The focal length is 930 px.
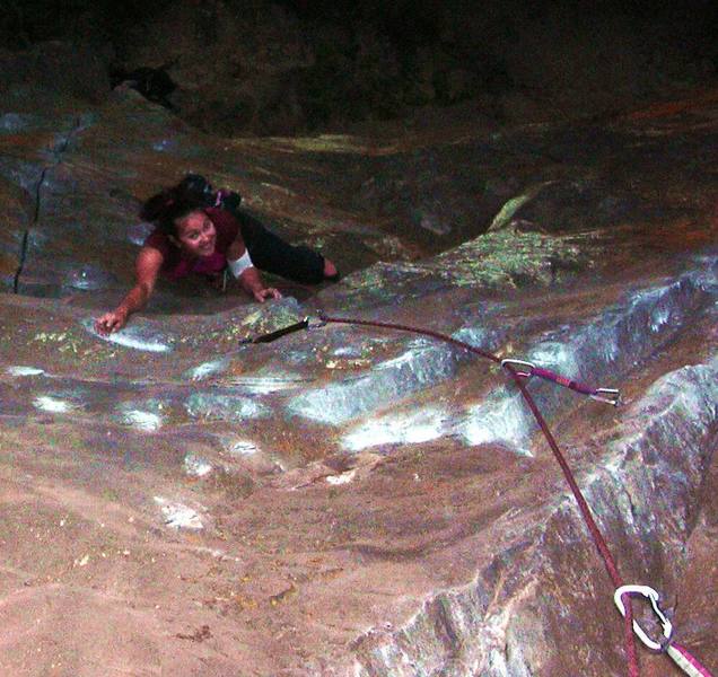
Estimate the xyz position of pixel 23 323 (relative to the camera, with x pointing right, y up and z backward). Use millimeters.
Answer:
(-1232, 56, -3418)

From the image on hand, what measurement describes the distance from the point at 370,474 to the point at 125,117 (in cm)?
470

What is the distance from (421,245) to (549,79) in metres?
3.59

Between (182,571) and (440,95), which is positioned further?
(440,95)

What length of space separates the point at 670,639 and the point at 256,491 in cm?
103

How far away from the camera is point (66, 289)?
4.39 m

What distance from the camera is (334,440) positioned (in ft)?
8.73

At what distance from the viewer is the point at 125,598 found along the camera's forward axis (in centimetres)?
183

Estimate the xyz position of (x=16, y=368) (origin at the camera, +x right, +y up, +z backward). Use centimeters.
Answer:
(-109, -10, -297)

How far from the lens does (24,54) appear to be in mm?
6773

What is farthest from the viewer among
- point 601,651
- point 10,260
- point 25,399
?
point 10,260

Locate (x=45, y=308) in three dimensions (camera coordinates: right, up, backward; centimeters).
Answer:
(-123, 12, -365)

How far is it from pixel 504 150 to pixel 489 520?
15.2 ft

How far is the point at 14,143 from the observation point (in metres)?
5.64

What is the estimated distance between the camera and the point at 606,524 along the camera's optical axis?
2.14m

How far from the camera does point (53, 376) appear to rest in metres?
2.94

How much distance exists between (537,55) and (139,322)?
19.8 feet

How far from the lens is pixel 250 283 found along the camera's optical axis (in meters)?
4.32

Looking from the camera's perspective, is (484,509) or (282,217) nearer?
(484,509)

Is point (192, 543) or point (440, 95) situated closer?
point (192, 543)

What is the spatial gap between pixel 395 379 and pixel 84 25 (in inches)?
234

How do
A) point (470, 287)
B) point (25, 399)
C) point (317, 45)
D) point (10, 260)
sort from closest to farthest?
1. point (25, 399)
2. point (470, 287)
3. point (10, 260)
4. point (317, 45)

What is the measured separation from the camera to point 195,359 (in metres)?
3.17
